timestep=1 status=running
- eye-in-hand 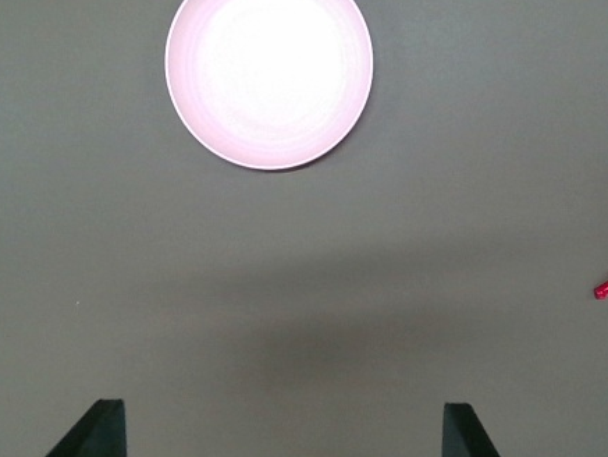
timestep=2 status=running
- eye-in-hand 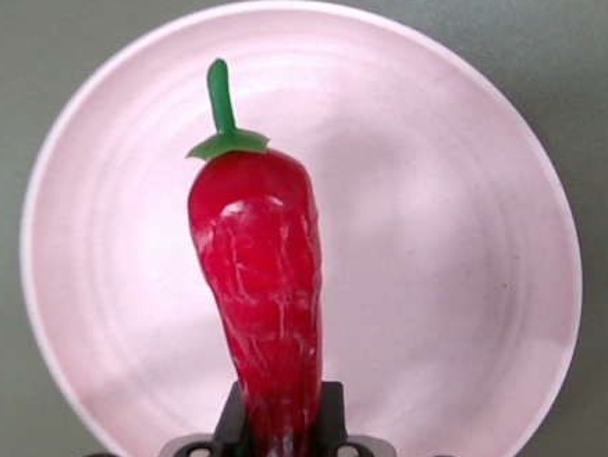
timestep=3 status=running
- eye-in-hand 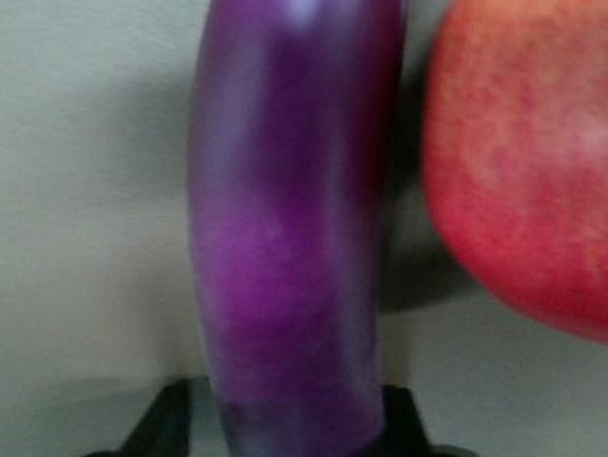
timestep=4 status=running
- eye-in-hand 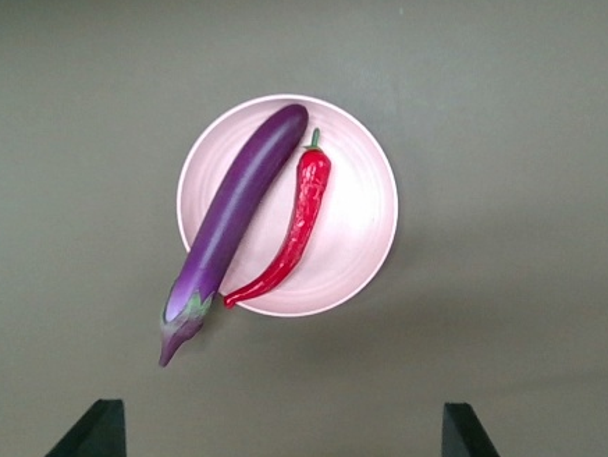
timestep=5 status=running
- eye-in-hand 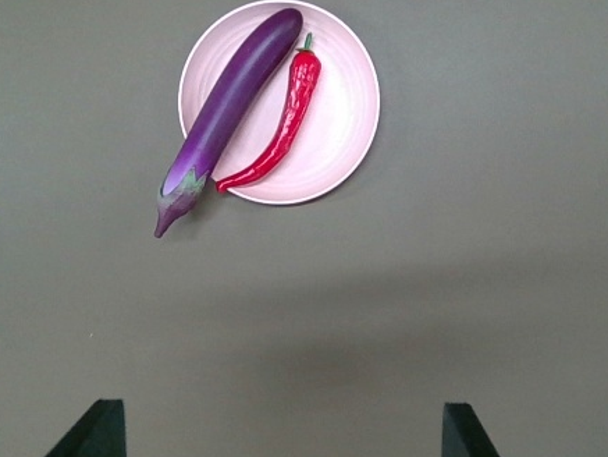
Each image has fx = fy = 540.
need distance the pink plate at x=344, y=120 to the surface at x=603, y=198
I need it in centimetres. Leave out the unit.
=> 27
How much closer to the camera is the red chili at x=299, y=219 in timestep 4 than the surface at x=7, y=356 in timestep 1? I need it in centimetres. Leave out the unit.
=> 12
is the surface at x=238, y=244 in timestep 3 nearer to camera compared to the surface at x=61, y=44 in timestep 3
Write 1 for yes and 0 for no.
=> 1
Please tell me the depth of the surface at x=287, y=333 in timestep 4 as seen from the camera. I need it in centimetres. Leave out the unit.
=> 52
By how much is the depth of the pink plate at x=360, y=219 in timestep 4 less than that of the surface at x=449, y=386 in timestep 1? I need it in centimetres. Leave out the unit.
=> 8
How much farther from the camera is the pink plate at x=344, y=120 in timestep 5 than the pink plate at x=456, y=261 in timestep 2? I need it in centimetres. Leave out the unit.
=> 34
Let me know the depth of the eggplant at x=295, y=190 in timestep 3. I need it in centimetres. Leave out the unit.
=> 9
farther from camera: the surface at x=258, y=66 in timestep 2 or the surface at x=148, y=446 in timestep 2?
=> surface at x=148, y=446 in timestep 2
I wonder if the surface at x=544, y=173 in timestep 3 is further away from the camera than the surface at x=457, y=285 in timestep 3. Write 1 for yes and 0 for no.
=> 0
